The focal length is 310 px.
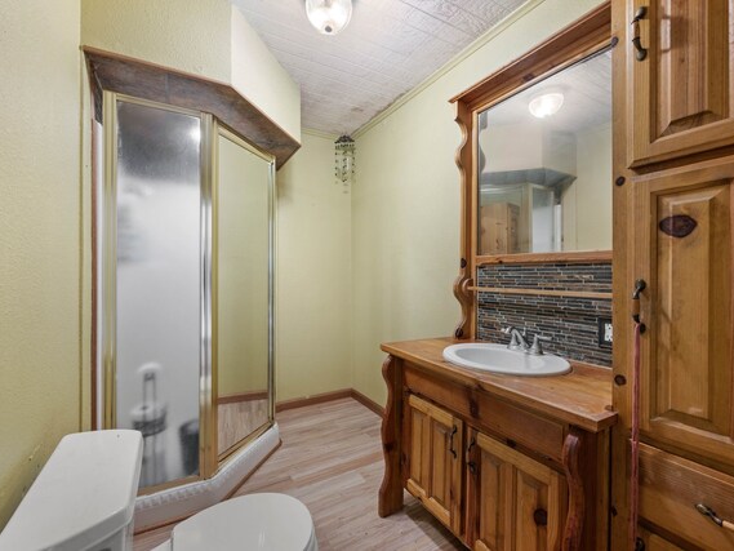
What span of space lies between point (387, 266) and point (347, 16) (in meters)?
1.61

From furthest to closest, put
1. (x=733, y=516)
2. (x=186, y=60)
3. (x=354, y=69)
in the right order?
1. (x=354, y=69)
2. (x=186, y=60)
3. (x=733, y=516)

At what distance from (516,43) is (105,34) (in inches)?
72.1

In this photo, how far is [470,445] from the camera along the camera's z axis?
1.19 metres

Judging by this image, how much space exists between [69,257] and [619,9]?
5.93 feet

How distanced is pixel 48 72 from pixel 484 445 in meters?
1.86

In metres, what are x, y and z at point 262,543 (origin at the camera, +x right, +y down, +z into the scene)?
(-0.30, 0.77, 0.88)

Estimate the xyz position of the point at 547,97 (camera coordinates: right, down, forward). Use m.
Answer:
(0.80, -0.79, 1.43)

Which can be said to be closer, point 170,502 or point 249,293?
point 170,502

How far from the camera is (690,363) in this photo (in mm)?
709

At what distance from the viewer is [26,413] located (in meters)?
0.74

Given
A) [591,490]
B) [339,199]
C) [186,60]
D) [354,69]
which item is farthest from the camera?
[339,199]

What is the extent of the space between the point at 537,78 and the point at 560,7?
298 mm

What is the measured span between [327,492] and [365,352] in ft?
4.05

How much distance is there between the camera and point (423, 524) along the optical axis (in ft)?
4.94

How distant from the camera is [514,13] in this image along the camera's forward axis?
1.57 meters

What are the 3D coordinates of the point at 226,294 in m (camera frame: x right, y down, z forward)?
(-0.84, 0.11, 1.80)

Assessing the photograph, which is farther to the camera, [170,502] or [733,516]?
[170,502]

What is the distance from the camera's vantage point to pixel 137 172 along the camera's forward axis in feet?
4.73

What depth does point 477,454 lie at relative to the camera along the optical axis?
46.2 inches

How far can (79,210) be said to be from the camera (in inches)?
44.5

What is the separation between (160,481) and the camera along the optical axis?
147cm
